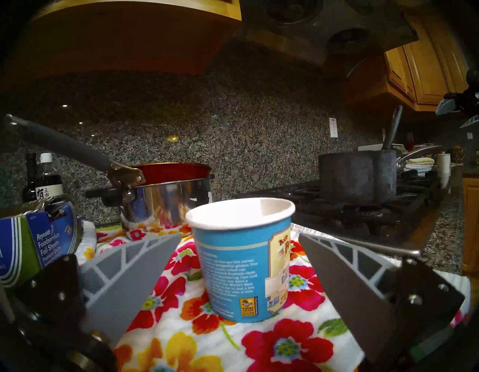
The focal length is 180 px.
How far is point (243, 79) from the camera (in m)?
0.685
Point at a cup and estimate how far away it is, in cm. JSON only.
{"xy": [242, 235], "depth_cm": 11.0}
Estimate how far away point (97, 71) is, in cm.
44.2
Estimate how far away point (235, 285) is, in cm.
11.9
